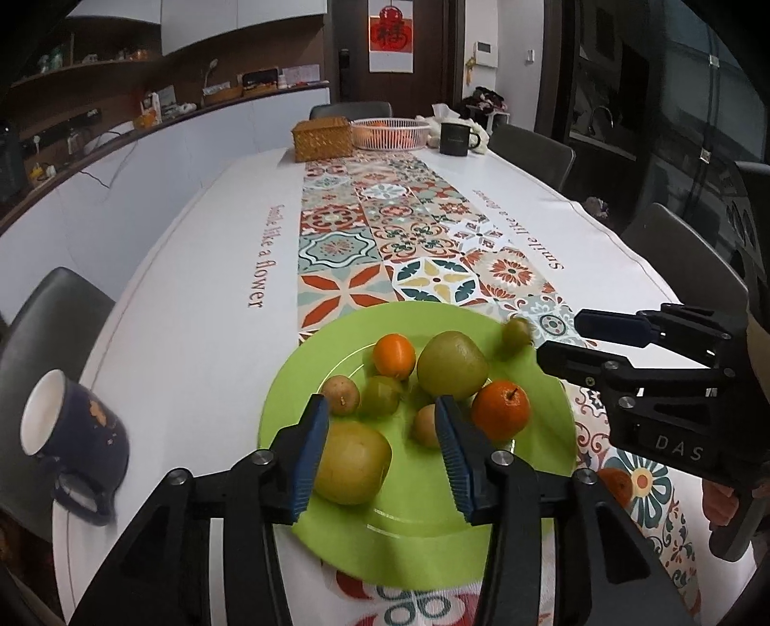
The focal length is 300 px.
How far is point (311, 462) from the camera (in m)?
0.089
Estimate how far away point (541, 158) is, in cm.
63.8
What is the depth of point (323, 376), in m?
0.214
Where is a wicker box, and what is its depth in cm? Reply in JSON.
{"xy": [323, 137], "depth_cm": 64.9}
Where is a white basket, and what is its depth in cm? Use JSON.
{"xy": [390, 133], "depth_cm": 69.0}
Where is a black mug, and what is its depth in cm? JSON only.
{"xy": [457, 137], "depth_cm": 68.6}
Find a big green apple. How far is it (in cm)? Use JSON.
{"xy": [451, 364], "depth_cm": 18.2}
